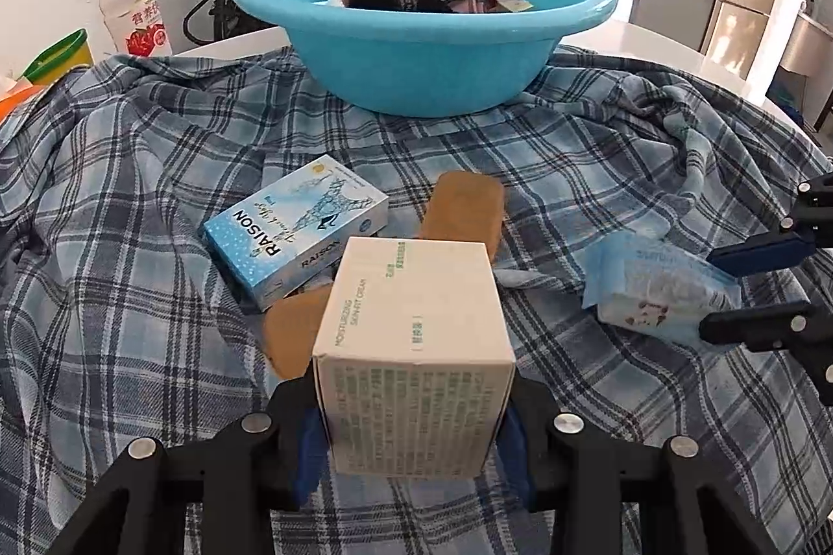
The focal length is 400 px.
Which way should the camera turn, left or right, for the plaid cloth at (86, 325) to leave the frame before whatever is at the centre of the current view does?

Right.

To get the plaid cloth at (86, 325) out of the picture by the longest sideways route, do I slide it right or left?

Right.

